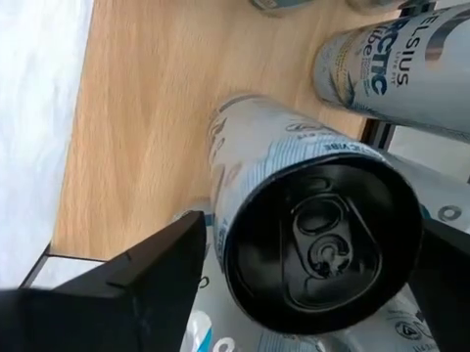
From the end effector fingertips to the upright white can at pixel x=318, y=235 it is 2 cm.
